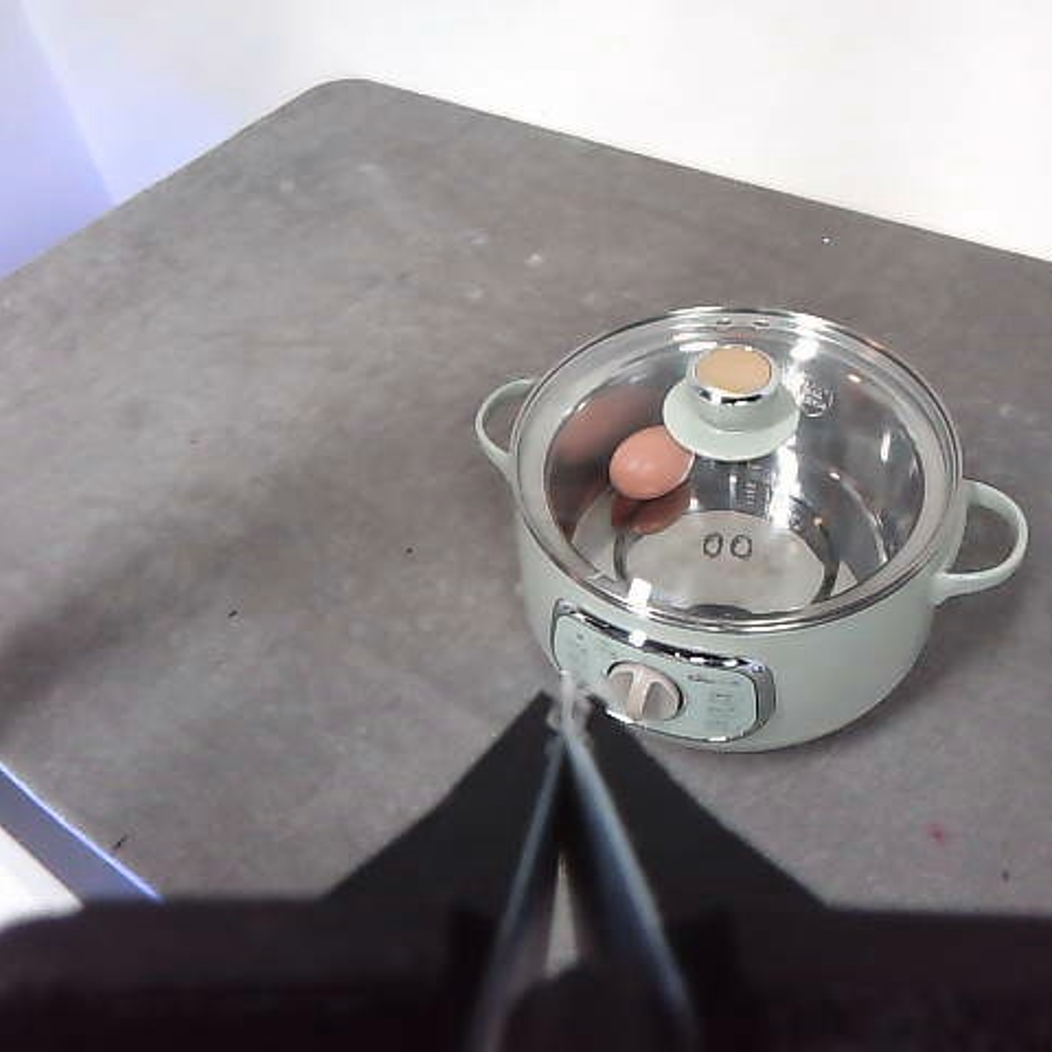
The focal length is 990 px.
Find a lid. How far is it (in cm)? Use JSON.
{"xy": [809, 505], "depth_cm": 63.0}
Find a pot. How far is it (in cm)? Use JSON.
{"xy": [746, 636], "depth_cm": 46.1}
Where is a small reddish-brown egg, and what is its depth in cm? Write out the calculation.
Position in the image: (649, 465)
Endpoints: (623, 441), (671, 489)
Span in the image = √((671 − 623)² + (489 − 441)²) = 68 px
Physical span ≈ 4.2 cm
Depth = focal length × physical span / span in the image = 990 × 4.2 / 68 = 61.1 cm
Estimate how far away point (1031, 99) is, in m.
0.750
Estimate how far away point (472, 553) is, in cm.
67.2
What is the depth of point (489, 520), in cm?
69.0
